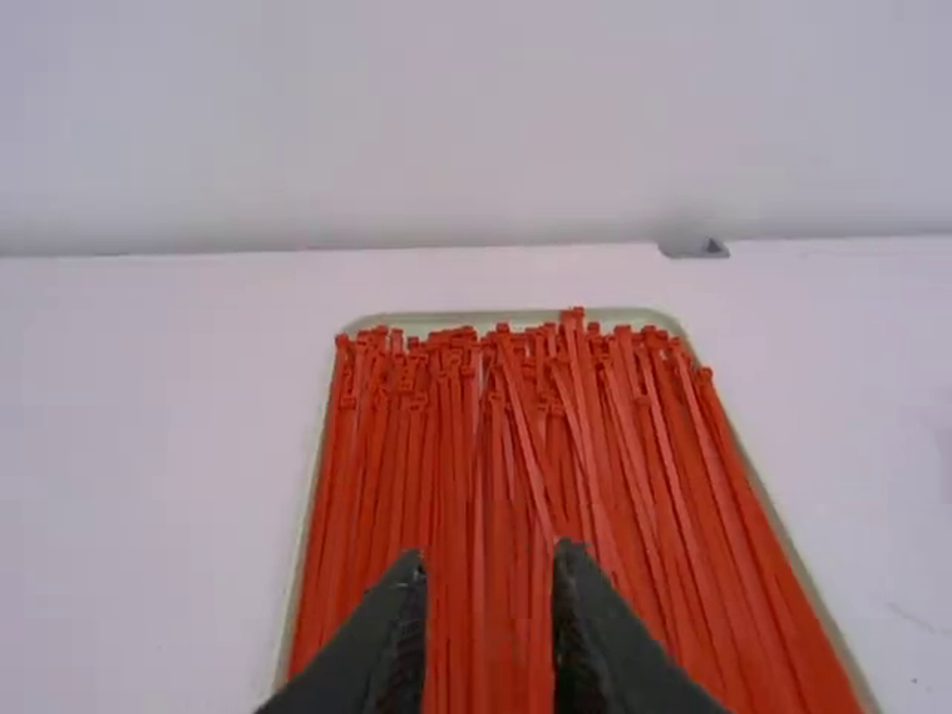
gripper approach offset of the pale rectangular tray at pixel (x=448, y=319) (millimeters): 358
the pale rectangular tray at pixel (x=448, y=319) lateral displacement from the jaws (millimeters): left: 32
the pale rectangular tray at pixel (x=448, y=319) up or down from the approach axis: down
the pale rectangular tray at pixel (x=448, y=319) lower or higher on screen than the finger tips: higher
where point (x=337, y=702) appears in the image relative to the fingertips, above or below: below
